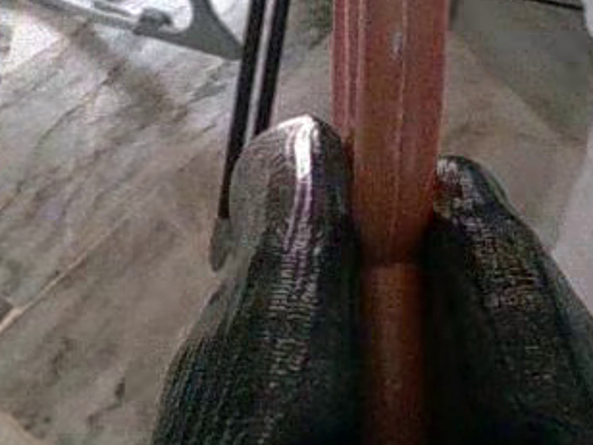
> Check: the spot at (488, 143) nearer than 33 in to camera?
No
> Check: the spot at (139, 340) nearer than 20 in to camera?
No
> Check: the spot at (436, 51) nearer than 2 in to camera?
No
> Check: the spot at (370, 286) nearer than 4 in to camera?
Yes
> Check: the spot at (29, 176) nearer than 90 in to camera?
Yes
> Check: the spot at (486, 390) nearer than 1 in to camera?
No
